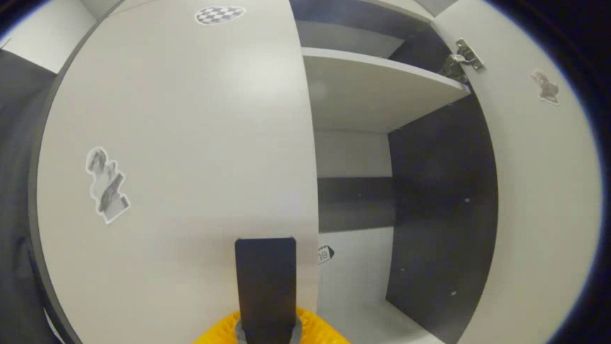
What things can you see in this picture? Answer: There is a pale cabinet with an open door, a metal hinge, a shelf inside, several stickers, and a black and yellow gripper.
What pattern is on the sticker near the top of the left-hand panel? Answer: It has a small grey and white checkered pattern.
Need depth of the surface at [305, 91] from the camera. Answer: Estimated at 16.1 centimeters.
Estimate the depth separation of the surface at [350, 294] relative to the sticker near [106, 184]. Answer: Close to 29.7 centimeters.
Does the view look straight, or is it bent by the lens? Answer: Bent, with fisheye distortion and dark corners.
